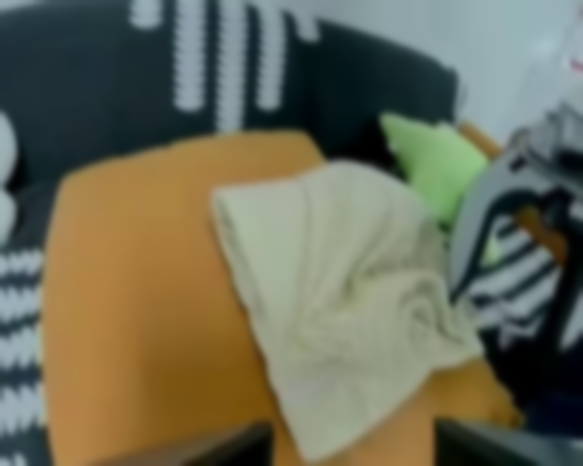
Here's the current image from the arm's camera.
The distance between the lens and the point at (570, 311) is 4.7in.
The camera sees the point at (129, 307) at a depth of 10.4in.
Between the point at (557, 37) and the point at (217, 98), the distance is 44.6in.
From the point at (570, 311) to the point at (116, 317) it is 14.3in.
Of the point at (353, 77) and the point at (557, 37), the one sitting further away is the point at (557, 37).
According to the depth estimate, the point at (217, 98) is 18.8in from the camera.
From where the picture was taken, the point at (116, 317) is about 10.1in away.
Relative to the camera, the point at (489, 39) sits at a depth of 25.1in.
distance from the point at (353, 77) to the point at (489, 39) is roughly 19.4in
